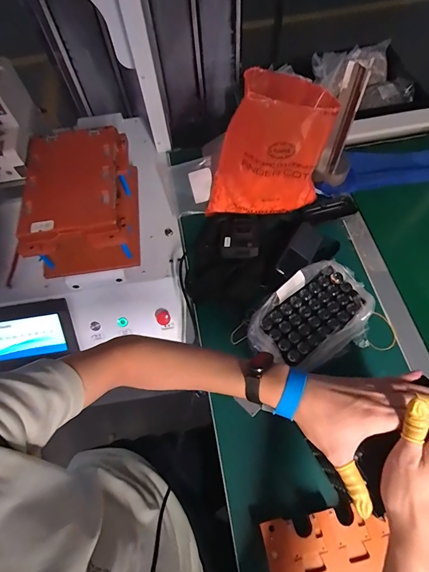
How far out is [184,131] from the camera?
163.2cm

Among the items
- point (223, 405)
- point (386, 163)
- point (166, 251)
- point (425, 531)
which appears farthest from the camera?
point (386, 163)

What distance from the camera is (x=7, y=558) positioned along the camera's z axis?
0.23 meters

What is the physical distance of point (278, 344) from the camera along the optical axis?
1.843 ft

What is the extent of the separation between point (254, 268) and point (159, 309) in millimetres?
219

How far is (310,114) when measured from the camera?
1.709ft

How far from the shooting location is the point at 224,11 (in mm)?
1194

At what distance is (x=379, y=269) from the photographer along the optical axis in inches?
25.69

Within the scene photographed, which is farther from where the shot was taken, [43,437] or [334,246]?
[334,246]

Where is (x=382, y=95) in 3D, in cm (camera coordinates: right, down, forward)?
(52.4, -59.5, 104.0)

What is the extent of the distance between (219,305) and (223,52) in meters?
1.18

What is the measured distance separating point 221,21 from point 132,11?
33.16 inches

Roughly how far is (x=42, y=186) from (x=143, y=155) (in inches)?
12.78

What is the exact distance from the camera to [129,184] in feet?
2.26

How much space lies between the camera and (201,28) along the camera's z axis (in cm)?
122.9

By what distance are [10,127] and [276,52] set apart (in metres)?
1.10

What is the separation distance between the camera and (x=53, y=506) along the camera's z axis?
0.965ft

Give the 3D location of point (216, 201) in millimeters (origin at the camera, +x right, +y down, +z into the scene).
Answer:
(3, -181, 713)

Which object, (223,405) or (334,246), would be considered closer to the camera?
(223,405)

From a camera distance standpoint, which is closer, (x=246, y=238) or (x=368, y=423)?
(x=368, y=423)

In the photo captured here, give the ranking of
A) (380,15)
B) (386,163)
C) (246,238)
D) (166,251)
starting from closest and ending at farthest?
(246,238) → (166,251) → (386,163) → (380,15)

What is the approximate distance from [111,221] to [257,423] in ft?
1.35

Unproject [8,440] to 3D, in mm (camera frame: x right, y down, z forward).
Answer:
(-175, 132, 284)
